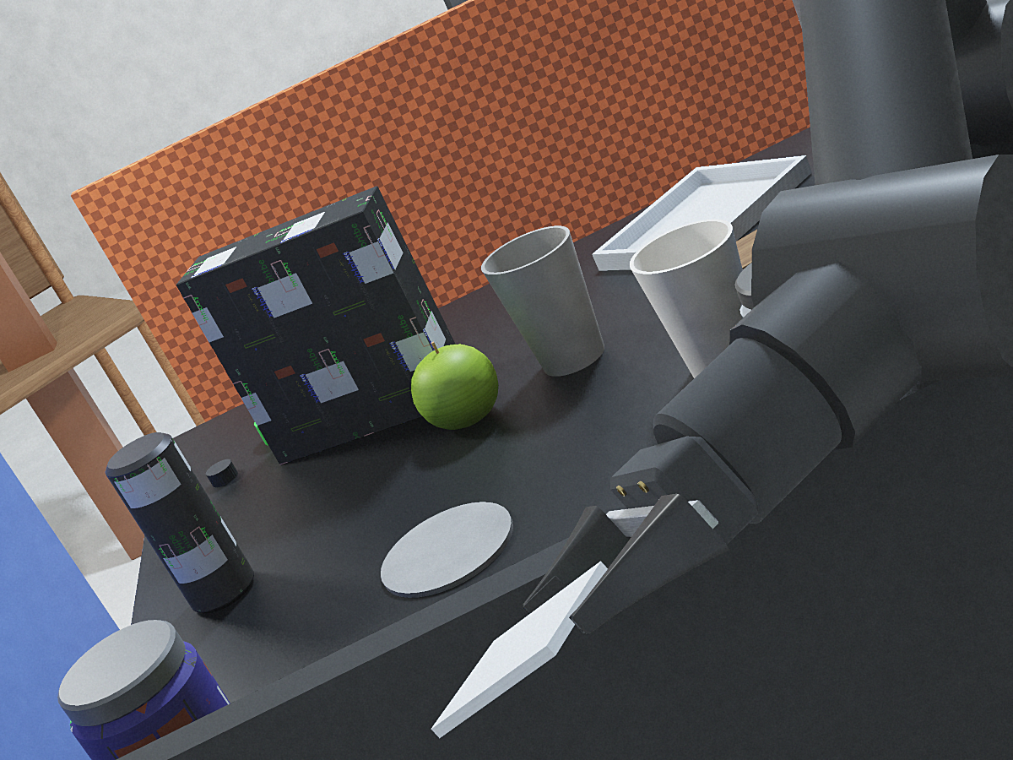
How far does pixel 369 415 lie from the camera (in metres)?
1.15

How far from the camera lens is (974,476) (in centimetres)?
62.0

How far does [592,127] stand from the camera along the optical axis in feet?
5.40

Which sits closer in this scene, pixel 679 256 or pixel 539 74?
pixel 679 256

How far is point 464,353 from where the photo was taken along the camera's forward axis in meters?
1.07

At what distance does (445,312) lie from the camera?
1352 mm

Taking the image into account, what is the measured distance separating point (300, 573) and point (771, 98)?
0.98 metres

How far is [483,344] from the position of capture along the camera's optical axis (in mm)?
1232

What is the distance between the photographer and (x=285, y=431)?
1.17 metres

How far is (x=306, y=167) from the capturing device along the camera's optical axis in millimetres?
1599

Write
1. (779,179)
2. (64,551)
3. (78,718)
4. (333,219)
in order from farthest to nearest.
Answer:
(64,551) → (779,179) → (333,219) → (78,718)

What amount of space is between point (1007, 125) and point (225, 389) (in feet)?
3.64

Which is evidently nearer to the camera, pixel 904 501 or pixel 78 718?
pixel 904 501

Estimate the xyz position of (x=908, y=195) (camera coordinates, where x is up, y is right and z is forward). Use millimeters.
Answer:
(72, 156, 518)

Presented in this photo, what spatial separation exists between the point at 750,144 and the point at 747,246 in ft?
2.13

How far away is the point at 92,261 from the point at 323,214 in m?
3.93

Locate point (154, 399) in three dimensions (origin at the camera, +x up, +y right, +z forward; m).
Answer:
(-0.053, -0.943, 3.570)
